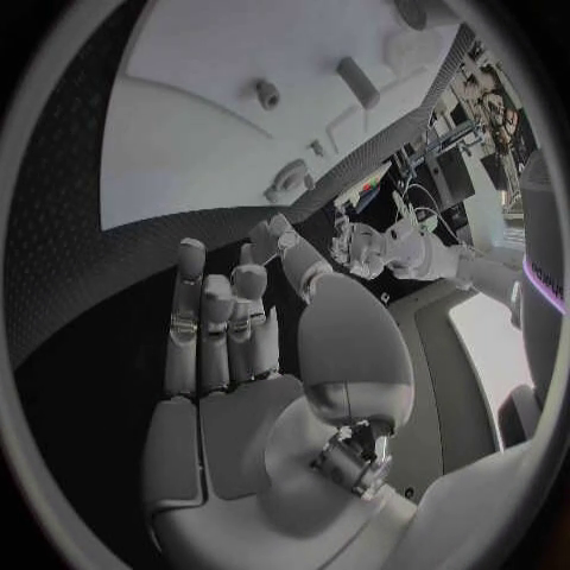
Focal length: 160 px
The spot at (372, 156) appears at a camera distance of 0.399 meters.
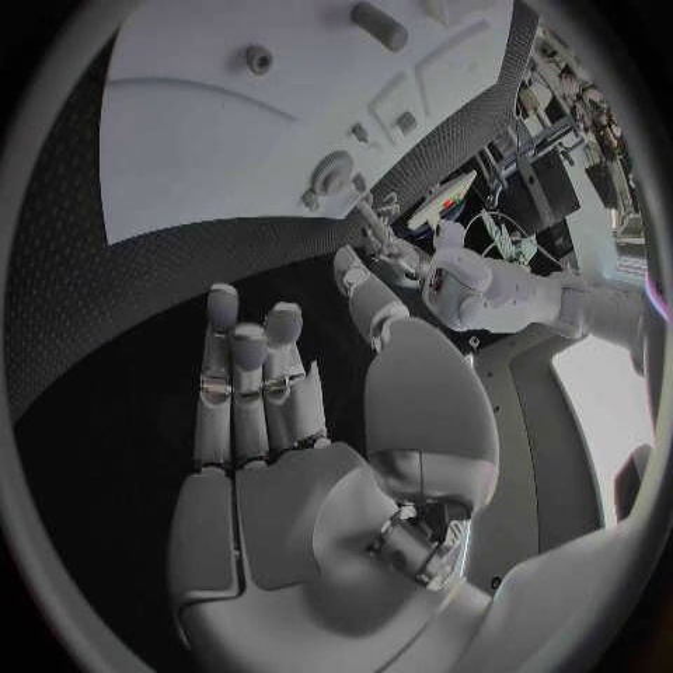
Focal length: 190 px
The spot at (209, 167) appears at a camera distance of 0.108 meters.
